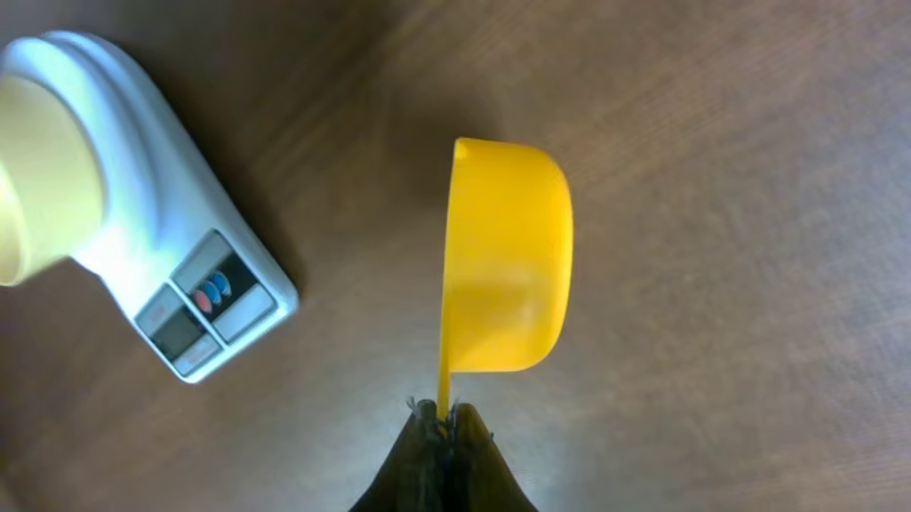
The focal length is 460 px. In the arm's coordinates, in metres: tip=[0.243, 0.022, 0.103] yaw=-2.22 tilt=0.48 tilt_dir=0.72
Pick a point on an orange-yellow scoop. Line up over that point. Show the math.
Orange-yellow scoop: at (507, 268)
Where the gripper would land: (577, 259)
Gap right in the picture ~ 0.003 m
Gap up in the picture ~ 0.027 m
Picture right, in the arm's axes = (cos(yaw), sin(yaw)) = (cos(-2.22), sin(-2.22)) = (-0.605, -0.797)
Picture up, in the arm's axes = (-sin(yaw), cos(yaw)) = (0.797, -0.605)
Move = gap right * picture right + gap up * picture up = 0.003 * (-0.605, -0.797) + 0.027 * (0.797, -0.605) = (0.020, -0.019) m
Goal = tip + move = (0.243, 0.022) + (0.020, -0.019) = (0.263, 0.003) m
Length of the move = sqrt(0.020**2 + (-0.019)**2) = 0.028 m
Lined up before moving (within 0.02 m)? 0.028 >= 0.02, so no
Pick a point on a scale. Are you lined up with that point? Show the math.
Scale: at (197, 283)
Where the gripper would land: (577, 259)
Gap right in the picture ~ -0.222 m
Gap up in the picture ~ -0.045 m
Picture right, in the arm's axes = (cos(yaw), sin(yaw)) = (cos(-2.22), sin(-2.22)) = (-0.605, -0.797)
Picture up, in the arm's axes = (-sin(yaw), cos(yaw)) = (0.797, -0.605)
Move = gap right * picture right + gap up * picture up = -0.222 * (-0.605, -0.797) + (-0.045) * (0.797, -0.605) = (0.098, 0.204) m
Goal = tip + move = (0.243, 0.022) + (0.098, 0.204) = (0.341, 0.226) m
Length of the move = sqrt(0.098**2 + 0.204**2) = 0.226 m
Lined up (within 0.02 m)? 0.226 >= 0.02, so no
